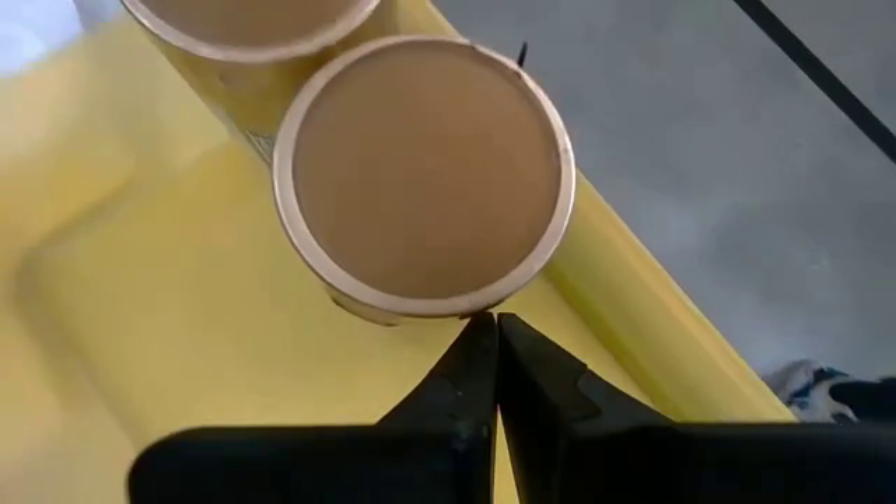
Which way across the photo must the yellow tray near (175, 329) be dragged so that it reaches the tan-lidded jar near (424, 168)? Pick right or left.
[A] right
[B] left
[A]
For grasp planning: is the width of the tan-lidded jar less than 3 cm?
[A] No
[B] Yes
[A]
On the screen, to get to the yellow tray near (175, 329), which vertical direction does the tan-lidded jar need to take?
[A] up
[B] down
[B]
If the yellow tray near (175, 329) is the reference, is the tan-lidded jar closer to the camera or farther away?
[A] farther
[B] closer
[B]
